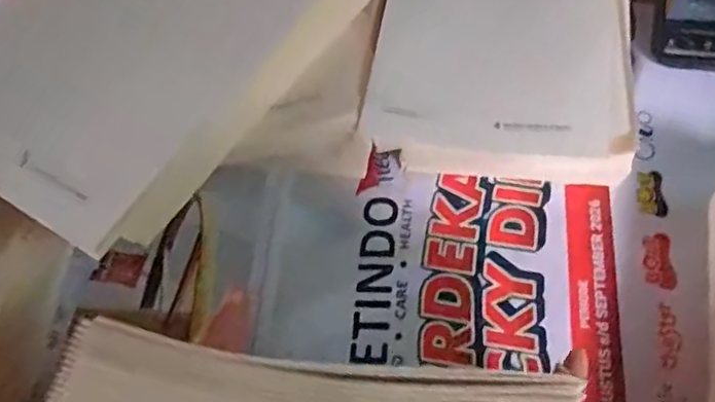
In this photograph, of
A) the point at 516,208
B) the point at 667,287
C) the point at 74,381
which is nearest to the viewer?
the point at 74,381

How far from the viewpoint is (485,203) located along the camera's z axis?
43.8 centimetres

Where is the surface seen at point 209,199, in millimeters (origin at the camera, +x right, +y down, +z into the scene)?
(-100, 0, 473)

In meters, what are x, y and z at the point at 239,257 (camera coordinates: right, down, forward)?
(-0.077, 0.039, 0.454)

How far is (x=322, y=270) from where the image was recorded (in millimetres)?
441

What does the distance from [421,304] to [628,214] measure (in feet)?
0.519

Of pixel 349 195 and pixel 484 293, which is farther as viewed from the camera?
pixel 349 195

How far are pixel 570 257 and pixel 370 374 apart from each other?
10.21 inches

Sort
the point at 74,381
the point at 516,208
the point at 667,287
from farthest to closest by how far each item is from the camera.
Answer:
the point at 516,208
the point at 667,287
the point at 74,381

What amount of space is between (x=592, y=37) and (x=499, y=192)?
0.125m

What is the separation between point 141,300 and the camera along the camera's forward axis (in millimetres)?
456

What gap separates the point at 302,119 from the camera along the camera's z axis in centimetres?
42.0

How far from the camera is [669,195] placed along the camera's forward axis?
41.5cm

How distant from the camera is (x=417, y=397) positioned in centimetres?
18.5

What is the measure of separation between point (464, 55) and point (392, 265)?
0.500 ft

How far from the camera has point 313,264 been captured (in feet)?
1.457

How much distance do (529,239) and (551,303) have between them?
0.048 metres

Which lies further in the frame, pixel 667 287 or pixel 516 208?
pixel 516 208

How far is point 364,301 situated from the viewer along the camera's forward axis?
0.427 m

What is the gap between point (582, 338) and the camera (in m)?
0.387

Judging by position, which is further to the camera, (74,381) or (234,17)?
(234,17)

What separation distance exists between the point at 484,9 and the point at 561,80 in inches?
3.12

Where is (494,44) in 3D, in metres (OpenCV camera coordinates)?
(0.096, -0.108, 0.424)
